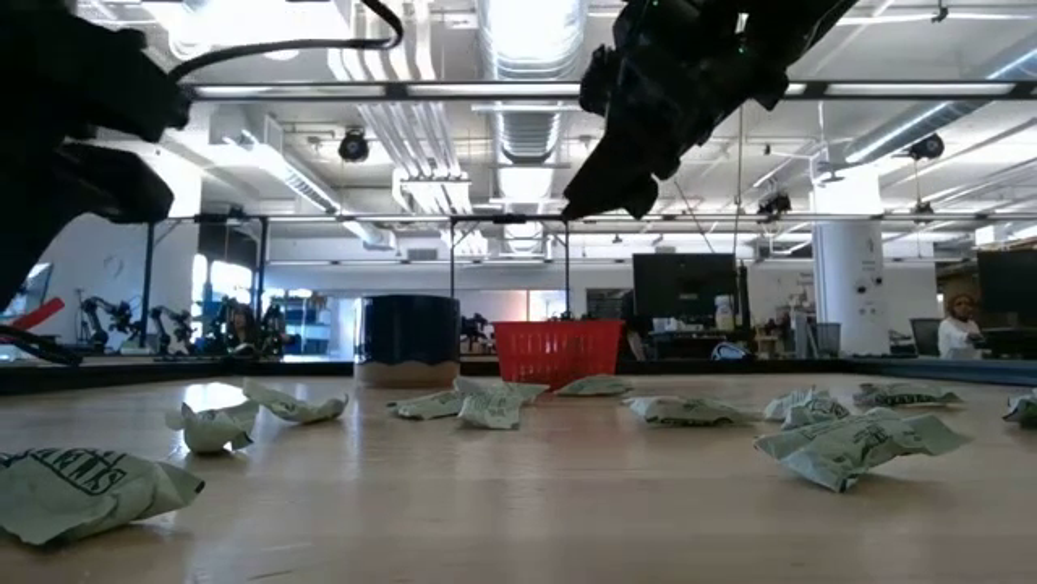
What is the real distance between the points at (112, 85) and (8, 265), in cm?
10.1
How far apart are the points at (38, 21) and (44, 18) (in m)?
0.003
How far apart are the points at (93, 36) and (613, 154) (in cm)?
31.7
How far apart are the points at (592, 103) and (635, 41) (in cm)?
6.4
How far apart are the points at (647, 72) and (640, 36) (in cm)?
13.8
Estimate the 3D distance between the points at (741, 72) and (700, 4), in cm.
8.2
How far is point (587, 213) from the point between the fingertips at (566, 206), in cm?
2.5
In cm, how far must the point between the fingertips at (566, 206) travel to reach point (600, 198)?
3.9
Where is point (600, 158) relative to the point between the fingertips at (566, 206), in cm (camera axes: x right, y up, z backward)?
2.4, 3.4, 2.2
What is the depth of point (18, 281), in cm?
25.3
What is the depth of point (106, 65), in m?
0.230
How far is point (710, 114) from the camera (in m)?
0.430
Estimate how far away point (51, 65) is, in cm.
22.7
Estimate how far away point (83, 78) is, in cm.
22.6
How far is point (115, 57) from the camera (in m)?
0.233
